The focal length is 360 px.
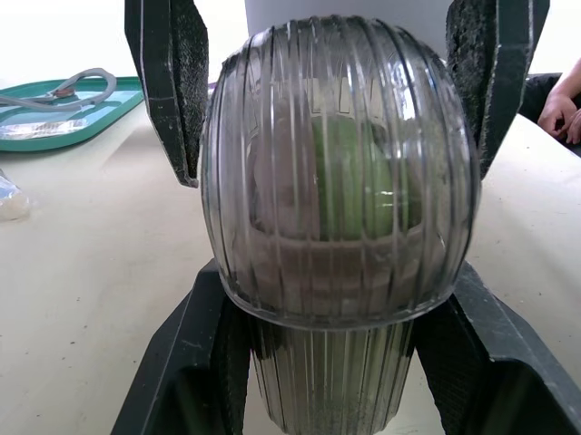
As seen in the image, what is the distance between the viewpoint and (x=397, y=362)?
0.075m

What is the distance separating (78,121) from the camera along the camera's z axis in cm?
37.0

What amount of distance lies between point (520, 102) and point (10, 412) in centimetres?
18.5

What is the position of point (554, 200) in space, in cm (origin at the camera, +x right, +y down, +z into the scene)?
(15.8, -1.0, 21.5)

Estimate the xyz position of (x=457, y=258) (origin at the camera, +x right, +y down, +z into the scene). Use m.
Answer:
(0.028, 0.007, 0.061)

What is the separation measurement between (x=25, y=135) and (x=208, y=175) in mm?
381

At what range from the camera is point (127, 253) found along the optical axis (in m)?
0.200

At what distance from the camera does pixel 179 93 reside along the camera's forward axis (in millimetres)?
79

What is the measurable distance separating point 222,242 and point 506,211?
7.92 inches

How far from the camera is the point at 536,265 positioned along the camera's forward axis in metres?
0.170

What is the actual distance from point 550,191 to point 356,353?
22.1 cm

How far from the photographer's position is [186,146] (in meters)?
0.083

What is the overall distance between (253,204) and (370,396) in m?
0.052

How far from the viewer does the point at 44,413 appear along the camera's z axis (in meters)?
0.127

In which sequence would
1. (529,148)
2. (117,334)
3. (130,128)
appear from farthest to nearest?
(130,128) → (529,148) → (117,334)

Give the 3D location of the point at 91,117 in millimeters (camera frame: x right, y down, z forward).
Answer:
(-218, -109, 381)

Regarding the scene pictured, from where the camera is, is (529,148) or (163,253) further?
(529,148)

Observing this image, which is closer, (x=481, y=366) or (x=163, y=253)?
(x=481, y=366)

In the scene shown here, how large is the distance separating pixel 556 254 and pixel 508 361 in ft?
0.510

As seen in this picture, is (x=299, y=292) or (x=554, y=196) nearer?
(x=299, y=292)

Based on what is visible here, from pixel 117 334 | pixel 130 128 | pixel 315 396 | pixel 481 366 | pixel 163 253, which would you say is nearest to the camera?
pixel 481 366

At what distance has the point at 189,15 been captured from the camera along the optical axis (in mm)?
82

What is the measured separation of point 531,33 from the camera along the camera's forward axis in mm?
67
